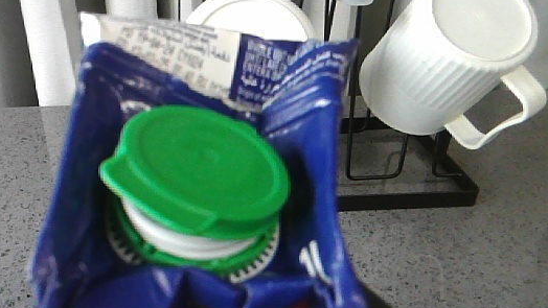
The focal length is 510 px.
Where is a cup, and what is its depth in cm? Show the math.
Location: (463, 38)
Endpoints: (401, 15), (527, 118)
Size in pixels = √((527 - 401)² + (118 - 15)²) = 163 px
Physical size ≈ 9.9 cm
Depth = focal length · physical size / size in pixels = 510 · 9.9 / 163 = 31.0 cm
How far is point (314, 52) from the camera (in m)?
0.09
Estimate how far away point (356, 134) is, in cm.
48.7
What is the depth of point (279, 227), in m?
0.09
